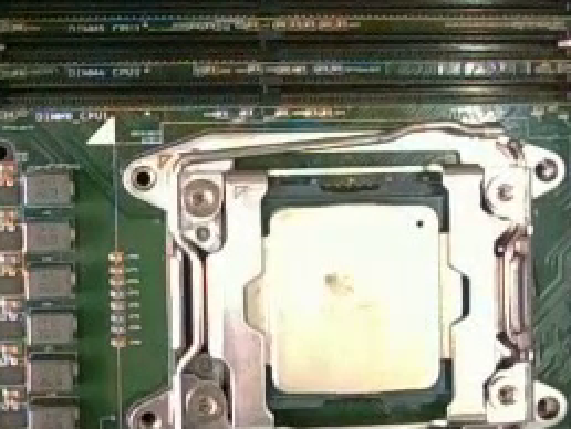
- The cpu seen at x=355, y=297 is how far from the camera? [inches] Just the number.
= 8.0
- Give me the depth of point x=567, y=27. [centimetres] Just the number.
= 21.4
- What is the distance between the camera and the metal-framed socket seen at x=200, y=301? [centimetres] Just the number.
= 19.9
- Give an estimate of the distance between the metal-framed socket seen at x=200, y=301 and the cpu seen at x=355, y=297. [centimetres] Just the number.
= 3.5
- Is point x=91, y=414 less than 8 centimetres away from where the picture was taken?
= No.
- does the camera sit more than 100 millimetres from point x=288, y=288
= Yes.
